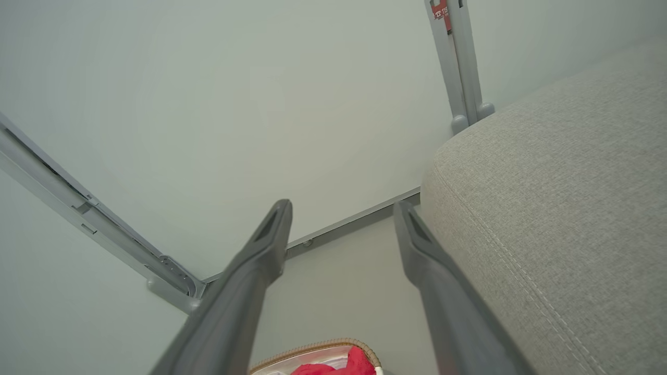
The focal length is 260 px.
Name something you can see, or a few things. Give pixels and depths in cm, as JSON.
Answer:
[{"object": "seat", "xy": [562, 198], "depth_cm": 22.3}]

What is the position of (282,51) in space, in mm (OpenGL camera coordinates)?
(-109, 291, -548)

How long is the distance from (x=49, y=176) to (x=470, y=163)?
929mm

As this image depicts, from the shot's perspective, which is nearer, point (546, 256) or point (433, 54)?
point (546, 256)

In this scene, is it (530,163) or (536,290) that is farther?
(530,163)

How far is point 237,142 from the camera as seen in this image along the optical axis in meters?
0.643

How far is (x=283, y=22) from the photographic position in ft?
1.706

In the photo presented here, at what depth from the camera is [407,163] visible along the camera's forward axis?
0.708 metres

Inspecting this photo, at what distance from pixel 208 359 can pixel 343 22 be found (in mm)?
611

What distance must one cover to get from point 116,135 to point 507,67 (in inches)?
37.31

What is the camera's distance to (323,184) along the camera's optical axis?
724 millimetres

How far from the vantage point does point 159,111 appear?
587mm

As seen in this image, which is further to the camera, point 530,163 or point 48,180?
point 48,180

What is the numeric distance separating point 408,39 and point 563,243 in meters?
0.509

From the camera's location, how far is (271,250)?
8.4cm

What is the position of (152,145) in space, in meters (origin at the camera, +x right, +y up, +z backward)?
(-0.447, 0.103, -0.627)

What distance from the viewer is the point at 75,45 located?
49.0 cm

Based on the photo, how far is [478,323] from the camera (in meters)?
0.060
